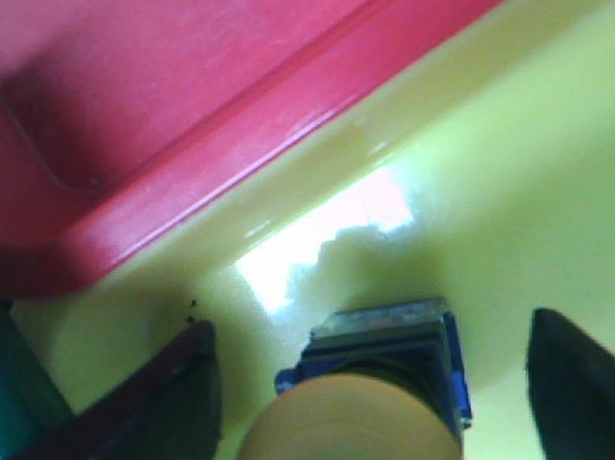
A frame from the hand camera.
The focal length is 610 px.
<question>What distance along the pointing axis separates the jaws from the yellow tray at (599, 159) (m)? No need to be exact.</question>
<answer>0.04m</answer>
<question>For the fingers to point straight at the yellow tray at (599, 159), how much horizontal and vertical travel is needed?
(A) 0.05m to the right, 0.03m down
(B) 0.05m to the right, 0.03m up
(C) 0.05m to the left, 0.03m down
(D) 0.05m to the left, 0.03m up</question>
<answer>(B) 0.05m to the right, 0.03m up</answer>
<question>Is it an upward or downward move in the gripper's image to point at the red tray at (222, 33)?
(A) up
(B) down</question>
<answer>(A) up</answer>
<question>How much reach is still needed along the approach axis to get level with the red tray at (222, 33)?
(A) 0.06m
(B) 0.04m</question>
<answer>(A) 0.06m</answer>
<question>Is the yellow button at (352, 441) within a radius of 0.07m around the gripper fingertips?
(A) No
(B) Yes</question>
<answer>(B) Yes</answer>
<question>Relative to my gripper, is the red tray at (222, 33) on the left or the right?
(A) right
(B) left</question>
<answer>(B) left</answer>
